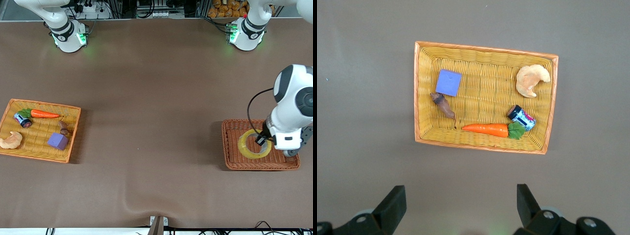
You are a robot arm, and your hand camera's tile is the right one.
[request] What would you say the width of the yellow basket located at (417, 98) is?
[reply] 39.5 centimetres
[request] What is the distance between the camera and the yellow basket located at (417, 98)?
[reply] 52.8 centimetres
